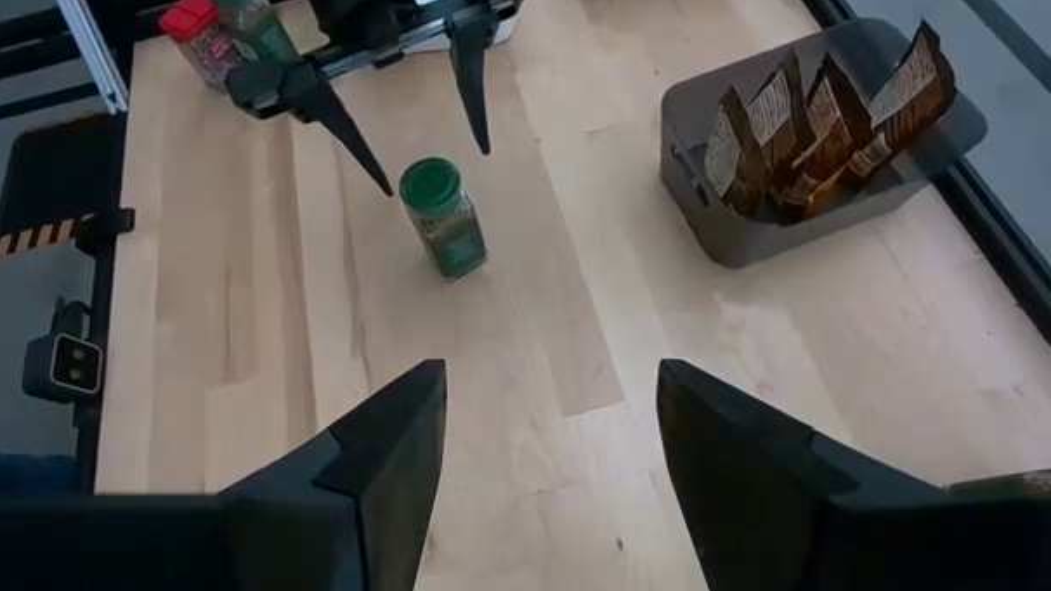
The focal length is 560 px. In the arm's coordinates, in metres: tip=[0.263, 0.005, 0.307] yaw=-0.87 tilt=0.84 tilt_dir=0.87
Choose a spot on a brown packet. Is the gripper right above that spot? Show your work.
Brown packet: pixel (736, 170)
Where the gripper would land: (594, 513)
Gap right in the image: about 0.114 m
Gap up in the image: about 0.213 m
Image right, in the arm's axes = (cos(yaw), sin(yaw)) = (cos(-0.87), sin(-0.87)) = (0.645, -0.764)
Image up, in the arm's axes = (-sin(yaw), cos(yaw)) = (0.764, 0.645)
Move = gap right * image right + gap up * image up = 0.114 * (0.645, -0.764) + 0.213 * (0.764, 0.645) = (0.236, 0.050) m
Target = tip + move = (0.263, 0.005) + (0.236, 0.050) = (0.499, 0.055) m
Distance to move = sqrt(0.236^2 + 0.050^2) = 0.241 m
Lined up (within 0.02 m)? 0.241 >= 0.02, so no
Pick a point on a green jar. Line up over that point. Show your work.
Green jar: pixel (436, 201)
Where the gripper would land: (594, 513)
Gap right in the image: about -0.092 m
Gap up in the image: about 0.190 m
Image right, in the arm's axes = (cos(yaw), sin(yaw)) = (cos(-0.87), sin(-0.87)) = (0.645, -0.764)
Image up, in the arm's axes = (-sin(yaw), cos(yaw)) = (0.764, 0.645)
Move = gap right * image right + gap up * image up = -0.092 * (0.645, -0.764) + 0.190 * (0.764, 0.645) = (0.086, 0.193) m
Target = tip + move = (0.263, 0.005) + (0.086, 0.193) = (0.349, 0.198) m
Distance to move = sqrt(0.086^2 + 0.193^2) = 0.211 m
Lined up to begin with (within 0.02 m)? 0.211 >= 0.02, so no
